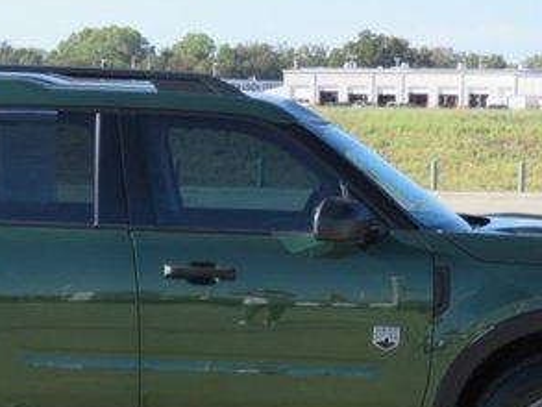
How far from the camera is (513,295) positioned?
639cm

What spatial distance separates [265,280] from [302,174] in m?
0.51

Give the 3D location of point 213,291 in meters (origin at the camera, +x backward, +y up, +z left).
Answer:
(-6.35, -0.35, 0.23)

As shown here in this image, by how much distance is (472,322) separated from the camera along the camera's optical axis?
637 centimetres

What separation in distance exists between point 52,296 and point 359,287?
4.05 feet

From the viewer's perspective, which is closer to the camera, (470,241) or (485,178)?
(470,241)

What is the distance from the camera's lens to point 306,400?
6.36 meters

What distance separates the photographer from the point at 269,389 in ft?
20.8

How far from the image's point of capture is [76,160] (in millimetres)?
6585

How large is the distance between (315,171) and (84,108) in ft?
3.24

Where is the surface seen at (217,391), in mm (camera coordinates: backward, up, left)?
(-6357, -754, 215)

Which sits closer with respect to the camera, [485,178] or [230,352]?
[230,352]

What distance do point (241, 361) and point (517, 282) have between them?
45.4 inches

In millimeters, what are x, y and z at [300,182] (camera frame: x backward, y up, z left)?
(-6576, 87, -122)

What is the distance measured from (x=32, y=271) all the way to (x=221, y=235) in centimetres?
77

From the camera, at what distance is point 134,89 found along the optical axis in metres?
6.68

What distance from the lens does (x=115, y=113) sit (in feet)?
21.6

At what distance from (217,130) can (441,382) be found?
4.54 feet

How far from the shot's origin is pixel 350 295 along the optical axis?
6348mm

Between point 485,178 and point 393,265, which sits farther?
point 485,178

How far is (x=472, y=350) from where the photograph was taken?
6.37m
